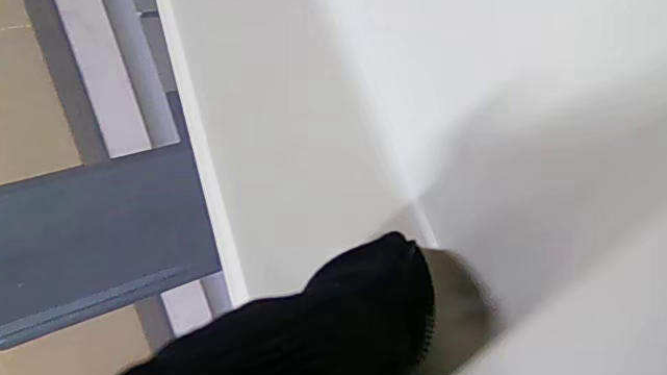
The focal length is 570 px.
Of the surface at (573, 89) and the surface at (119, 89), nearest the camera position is the surface at (573, 89).
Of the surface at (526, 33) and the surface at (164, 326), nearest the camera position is the surface at (526, 33).
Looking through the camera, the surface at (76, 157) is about 13.3 inches away.
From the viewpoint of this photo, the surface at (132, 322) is 13.3 inches away.
